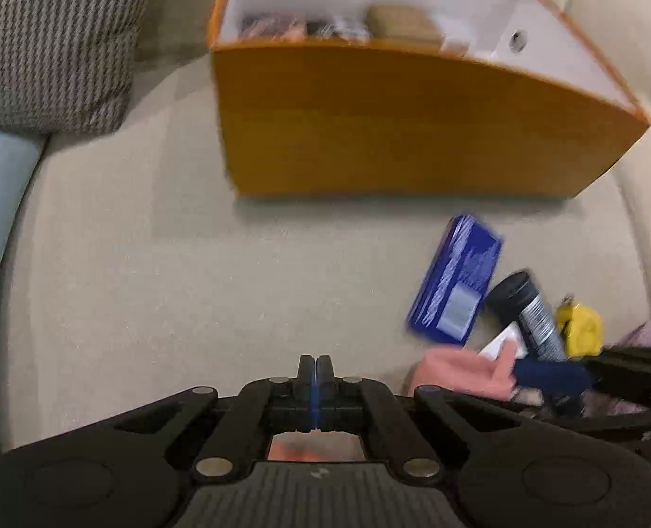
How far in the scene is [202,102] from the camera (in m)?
0.24

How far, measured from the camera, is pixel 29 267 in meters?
0.19

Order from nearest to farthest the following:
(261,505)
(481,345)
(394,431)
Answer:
1. (261,505)
2. (394,431)
3. (481,345)

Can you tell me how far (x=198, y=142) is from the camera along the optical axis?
0.23m

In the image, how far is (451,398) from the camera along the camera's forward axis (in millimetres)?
84

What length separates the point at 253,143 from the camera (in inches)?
6.69

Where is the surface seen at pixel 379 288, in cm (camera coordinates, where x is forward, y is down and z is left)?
(21.1, 1.5, -3.3)

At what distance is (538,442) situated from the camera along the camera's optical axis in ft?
0.19

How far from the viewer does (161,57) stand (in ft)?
0.84

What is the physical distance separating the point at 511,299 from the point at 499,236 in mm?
47

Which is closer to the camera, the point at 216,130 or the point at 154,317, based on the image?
the point at 154,317

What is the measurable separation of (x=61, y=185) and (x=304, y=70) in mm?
212

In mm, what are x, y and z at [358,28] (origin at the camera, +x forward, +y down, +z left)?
(270, -220, -32)

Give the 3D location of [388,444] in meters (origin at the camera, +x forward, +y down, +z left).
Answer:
(0.065, 0.038, -0.013)

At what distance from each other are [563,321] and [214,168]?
0.933 feet

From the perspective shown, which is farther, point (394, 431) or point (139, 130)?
point (139, 130)

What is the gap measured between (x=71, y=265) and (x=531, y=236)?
0.34 meters

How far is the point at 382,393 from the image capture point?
9.1 cm

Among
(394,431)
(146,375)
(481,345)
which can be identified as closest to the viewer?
(394,431)

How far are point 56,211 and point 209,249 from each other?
0.13 m

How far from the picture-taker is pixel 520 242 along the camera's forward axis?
0.24 m

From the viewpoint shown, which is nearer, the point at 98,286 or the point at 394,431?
the point at 394,431

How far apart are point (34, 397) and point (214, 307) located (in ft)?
0.50
